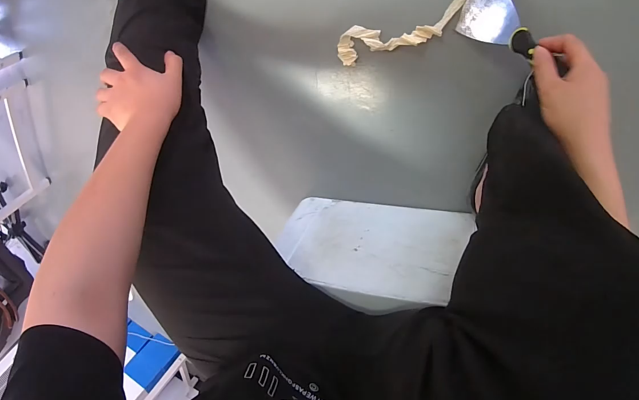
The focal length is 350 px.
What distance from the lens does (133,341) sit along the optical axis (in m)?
1.57

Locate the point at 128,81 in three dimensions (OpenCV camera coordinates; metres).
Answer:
(-0.256, -0.157, 0.403)

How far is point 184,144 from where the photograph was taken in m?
0.45

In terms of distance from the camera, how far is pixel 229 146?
0.66 meters

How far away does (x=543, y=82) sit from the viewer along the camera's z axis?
0.918 feet

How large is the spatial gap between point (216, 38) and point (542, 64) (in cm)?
49.6

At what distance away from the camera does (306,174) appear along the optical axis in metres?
0.64

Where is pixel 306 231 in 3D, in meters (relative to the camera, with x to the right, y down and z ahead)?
(-0.020, 0.052, 0.580)

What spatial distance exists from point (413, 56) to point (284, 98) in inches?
8.80

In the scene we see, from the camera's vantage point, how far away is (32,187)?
108.9cm

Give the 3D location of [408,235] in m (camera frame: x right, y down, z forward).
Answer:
(0.140, 0.057, 0.543)

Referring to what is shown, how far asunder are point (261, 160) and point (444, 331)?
44.0 centimetres

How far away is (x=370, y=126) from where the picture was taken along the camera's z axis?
53.2 cm

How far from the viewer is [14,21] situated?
0.78 meters

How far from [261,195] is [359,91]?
1.001 ft

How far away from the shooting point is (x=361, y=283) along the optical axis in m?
0.47
